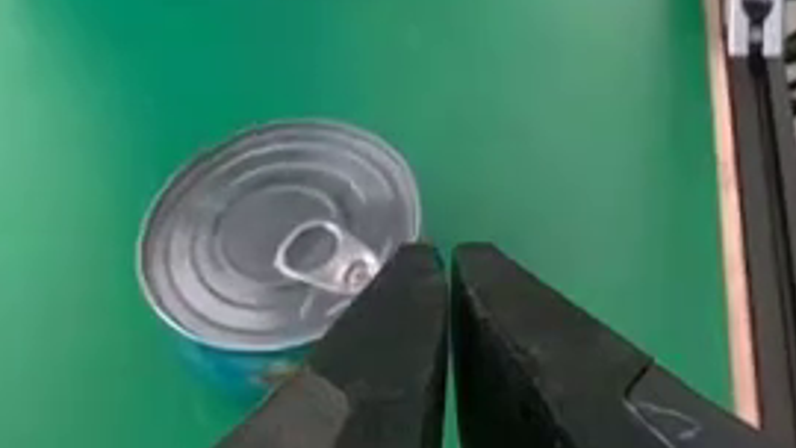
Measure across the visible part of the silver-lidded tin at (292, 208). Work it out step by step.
True size ≈ 8.4 cm
Edge pixels: (173, 328), (369, 132)
Size in pixels = sqrt((369 - 173)^2 + (328 - 132)^2) = 277 px
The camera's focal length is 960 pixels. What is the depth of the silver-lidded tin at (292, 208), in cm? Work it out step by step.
Depth = focal length * true size / size in pixels = 960 * 8.4 / 277 = 29.1 cm
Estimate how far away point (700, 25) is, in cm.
35.8
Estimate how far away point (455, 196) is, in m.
0.319
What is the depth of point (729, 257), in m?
0.285
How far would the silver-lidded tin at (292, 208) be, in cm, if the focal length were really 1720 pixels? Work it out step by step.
Depth = focal length * true size / size in pixels = 1720 * 8.4 / 277 = 52.2 cm
